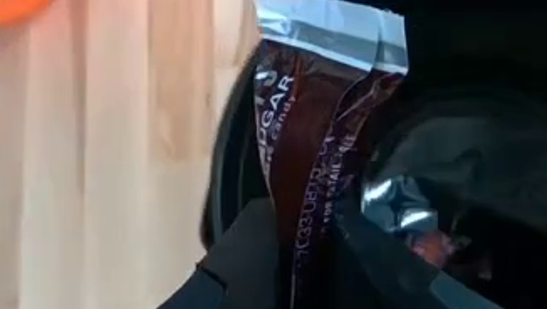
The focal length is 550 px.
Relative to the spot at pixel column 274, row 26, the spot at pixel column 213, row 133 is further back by 20 centimetres.
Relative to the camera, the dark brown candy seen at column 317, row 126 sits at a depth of 9 centimetres.
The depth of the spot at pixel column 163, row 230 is 30 centimetres.
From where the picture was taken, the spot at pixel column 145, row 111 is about 31 centimetres away.
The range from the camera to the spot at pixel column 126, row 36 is 33 centimetres.
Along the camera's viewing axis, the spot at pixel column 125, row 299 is 30 centimetres out.
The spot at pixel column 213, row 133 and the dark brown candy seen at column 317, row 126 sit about 21 centimetres from each other.
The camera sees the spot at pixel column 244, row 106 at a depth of 17 centimetres.
